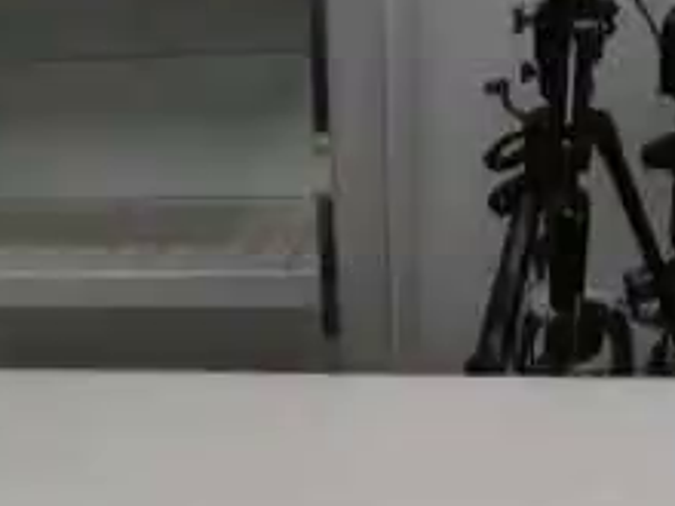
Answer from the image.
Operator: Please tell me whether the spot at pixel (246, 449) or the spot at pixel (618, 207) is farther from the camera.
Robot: spot at pixel (618, 207)
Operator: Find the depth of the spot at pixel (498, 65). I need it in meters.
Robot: 1.59
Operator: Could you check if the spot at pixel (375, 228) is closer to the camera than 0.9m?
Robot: no
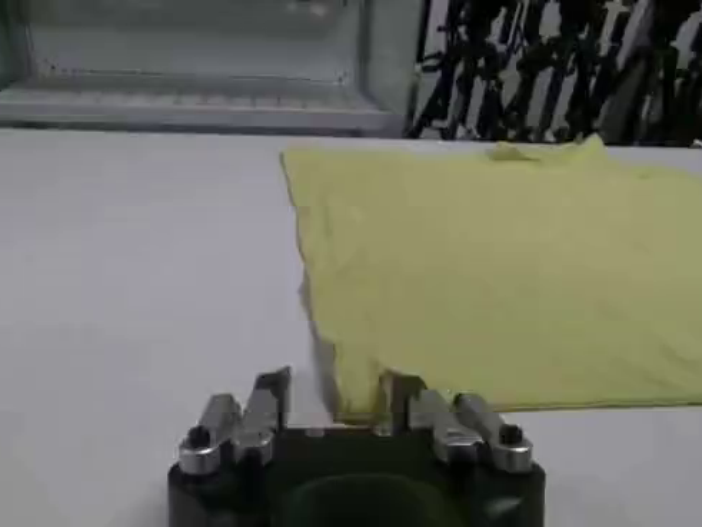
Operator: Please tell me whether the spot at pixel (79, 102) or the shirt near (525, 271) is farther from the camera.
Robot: spot at pixel (79, 102)
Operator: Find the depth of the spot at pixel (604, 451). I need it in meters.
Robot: 0.22
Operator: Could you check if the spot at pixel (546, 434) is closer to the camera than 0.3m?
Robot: yes
